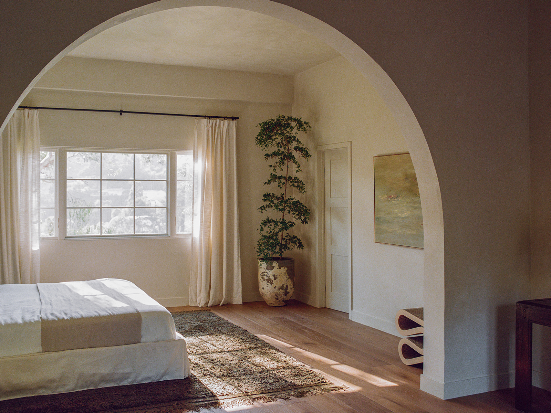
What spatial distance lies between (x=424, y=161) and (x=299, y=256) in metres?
3.57

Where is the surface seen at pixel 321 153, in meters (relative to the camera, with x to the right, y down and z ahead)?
(0.61, -0.71, 6.09)

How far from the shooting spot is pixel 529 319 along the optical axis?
2.95 meters

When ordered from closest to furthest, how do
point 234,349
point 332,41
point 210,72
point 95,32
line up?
point 95,32 → point 332,41 → point 234,349 → point 210,72

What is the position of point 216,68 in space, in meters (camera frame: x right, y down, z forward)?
(-0.80, -1.85, 6.14)

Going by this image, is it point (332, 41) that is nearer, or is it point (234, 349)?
point (332, 41)

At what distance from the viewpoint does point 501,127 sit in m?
3.32

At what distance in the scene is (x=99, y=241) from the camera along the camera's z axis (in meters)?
5.80

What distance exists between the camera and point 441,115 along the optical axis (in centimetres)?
315

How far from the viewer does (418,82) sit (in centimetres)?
311

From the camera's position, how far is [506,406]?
299cm

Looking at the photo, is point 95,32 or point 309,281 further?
point 309,281

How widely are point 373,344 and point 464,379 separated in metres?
1.34

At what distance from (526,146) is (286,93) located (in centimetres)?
378

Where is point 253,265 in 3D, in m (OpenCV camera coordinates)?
(-0.32, 0.86, 6.58)

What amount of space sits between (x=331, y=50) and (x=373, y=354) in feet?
11.1

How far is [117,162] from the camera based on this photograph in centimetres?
597

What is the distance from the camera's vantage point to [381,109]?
4910mm

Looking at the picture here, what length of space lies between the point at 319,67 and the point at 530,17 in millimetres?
2932

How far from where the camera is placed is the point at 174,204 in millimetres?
6195

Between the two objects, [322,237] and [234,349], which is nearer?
[234,349]

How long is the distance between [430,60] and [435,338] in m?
1.92

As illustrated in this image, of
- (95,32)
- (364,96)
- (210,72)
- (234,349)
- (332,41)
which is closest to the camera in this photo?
(95,32)
